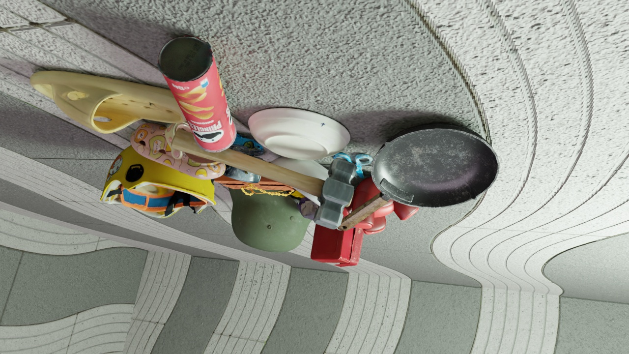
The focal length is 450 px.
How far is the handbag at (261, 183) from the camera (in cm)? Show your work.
Opposite edges: (214, 179), (302, 197)
True size across the view ~ 21.0 cm
Size in the image = sqrt((302 - 214)**2 + (197 - 179)**2) = 90 px
Depth = focal length * true size / size in the image = 450 * 21.0 / 90 = 105.0 cm
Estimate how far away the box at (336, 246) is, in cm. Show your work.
Opposite edges: (312, 245), (361, 245)
True size across the view ~ 14.4 cm
Size in the image = 361 - 312 = 49 px
Depth = focal length * true size / size in the image = 450 * 14.4 / 49 = 132.2 cm
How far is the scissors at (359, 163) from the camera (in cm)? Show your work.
Opposite edges: (332, 156), (363, 173)
True size across the view ~ 7.3 cm
Size in the image = sqrt((363 - 332)**2 + (173 - 156)**2) = 35 px
Depth = focal length * true size / size in the image = 450 * 7.3 / 35 = 93.9 cm
